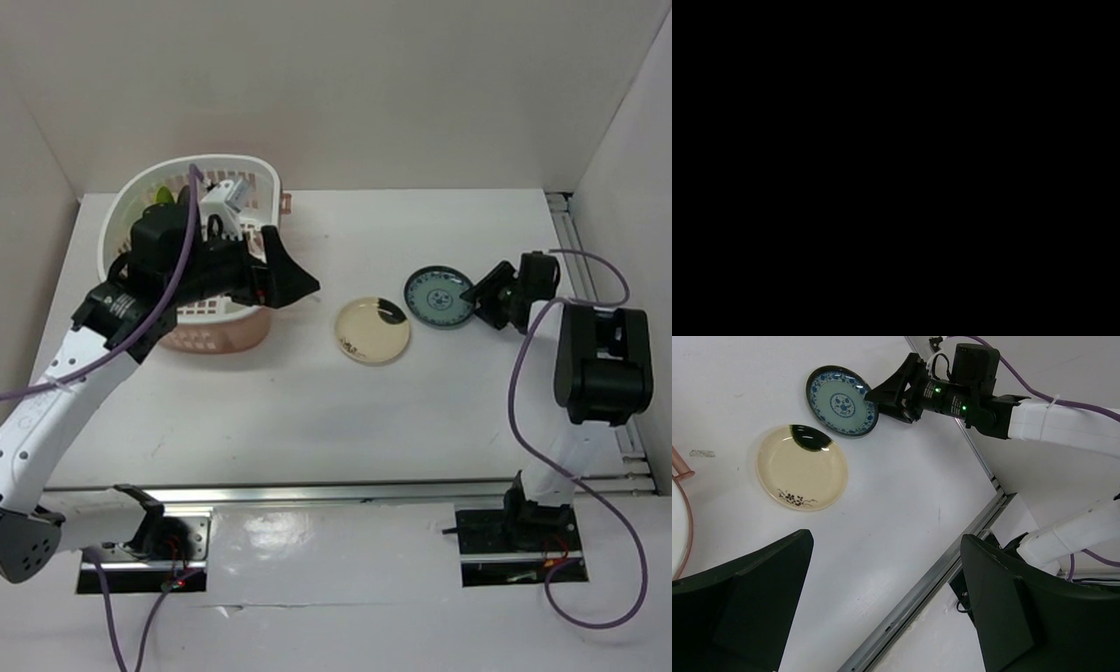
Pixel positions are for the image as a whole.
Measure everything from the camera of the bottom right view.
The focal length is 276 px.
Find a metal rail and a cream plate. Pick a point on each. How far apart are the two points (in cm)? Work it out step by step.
Metal rail: at (917, 596), depth ≈ 53.7 cm
Cream plate: at (803, 466), depth ≈ 47.0 cm
Gap across the image ≈ 31.5 cm
Depth gap = 53.7 − 47.0 = 6.7 cm
Straight-line distance = √(gap across the image² + depth gap²) = √(31.5² + 6.7²) = 32.2 cm
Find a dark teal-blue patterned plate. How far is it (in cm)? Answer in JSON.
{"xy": [841, 400], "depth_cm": 54.5}
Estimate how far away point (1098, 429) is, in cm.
35.1
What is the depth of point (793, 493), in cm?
45.0
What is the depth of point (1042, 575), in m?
0.088
